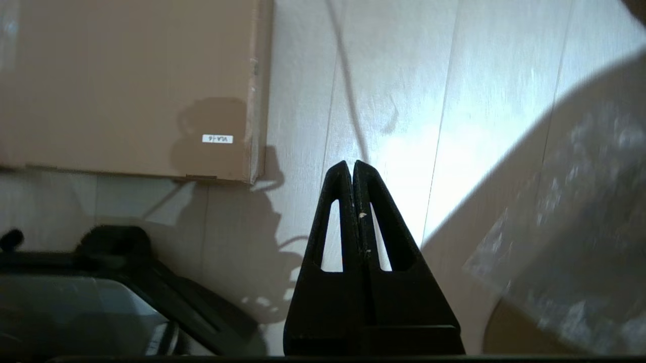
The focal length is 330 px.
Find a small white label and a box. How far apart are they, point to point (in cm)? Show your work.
Small white label: at (214, 139), depth ≈ 46.8 cm
Box: at (135, 76), depth ≈ 45.9 cm
Offset across the image ≈ 14.2 cm
Depth offset = 46.8 − 45.9 = 0.9 cm
Distance = √(offset across the image² + depth offset²) = √(14.2² + 0.9²) = 14.2 cm
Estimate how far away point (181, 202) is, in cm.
61.9
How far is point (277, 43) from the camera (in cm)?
61.7
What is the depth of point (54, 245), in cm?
60.1
